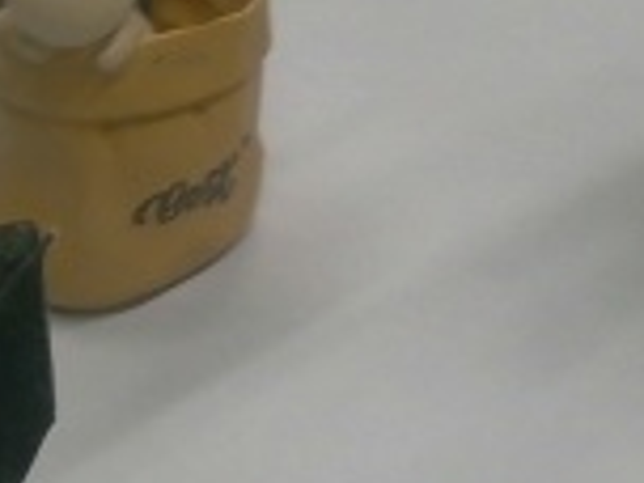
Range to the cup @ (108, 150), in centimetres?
Looks like 21.2 cm.

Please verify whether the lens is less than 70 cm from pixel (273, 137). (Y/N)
Y.

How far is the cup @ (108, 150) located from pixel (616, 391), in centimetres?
I'd say 14.3 cm.

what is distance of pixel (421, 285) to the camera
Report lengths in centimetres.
26.7 cm or so.

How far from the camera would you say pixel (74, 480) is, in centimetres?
Somewhere near 20.4 cm.

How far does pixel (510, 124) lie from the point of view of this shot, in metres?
Pixel (510, 124) sits about 0.341 m away.

